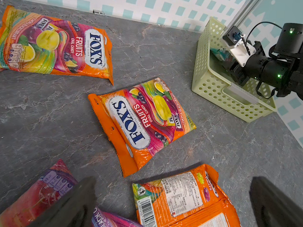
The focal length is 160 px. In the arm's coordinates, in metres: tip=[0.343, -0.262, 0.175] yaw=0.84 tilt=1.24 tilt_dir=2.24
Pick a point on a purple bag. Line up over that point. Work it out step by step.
Purple bag: at (32, 201)
Where the gripper would land: (117, 219)
Gap right in the image: about -0.087 m
Gap up in the image: about 0.007 m
Image right, in the arm's axes = (cos(yaw), sin(yaw)) = (cos(0.84), sin(0.84)) = (0.667, 0.745)
Image up, in the arm's axes = (-sin(yaw), cos(yaw)) = (-0.745, 0.667)
Move = gap right * image right + gap up * image up = -0.087 * (0.667, 0.745) + 0.007 * (-0.745, 0.667) = (-0.063, -0.060) m
Goal = tip + move = (0.343, -0.262) + (-0.063, -0.060) = (0.280, -0.322) m
Length of the move = sqrt((-0.063)^2 + (-0.060)^2) = 0.087 m
Lined up to begin with (within 0.02 m)? 0.087 >= 0.02, so no
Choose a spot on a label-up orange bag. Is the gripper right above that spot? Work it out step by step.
Label-up orange bag: at (188, 206)
Where the gripper would land: (117, 219)
Gap right in the image: about 0.099 m
Gap up in the image: about 0.019 m
Image right, in the arm's axes = (cos(yaw), sin(yaw)) = (cos(0.84), sin(0.84)) = (0.667, 0.745)
Image up, in the arm's axes = (-sin(yaw), cos(yaw)) = (-0.745, 0.667)
Move = gap right * image right + gap up * image up = 0.099 * (0.667, 0.745) + 0.019 * (-0.745, 0.667) = (0.052, 0.086) m
Goal = tip + move = (0.343, -0.262) + (0.052, 0.086) = (0.395, -0.176) m
Length of the move = sqrt(0.052^2 + 0.086^2) = 0.100 m
Lined up (within 0.02 m)? 0.100 >= 0.02, so no
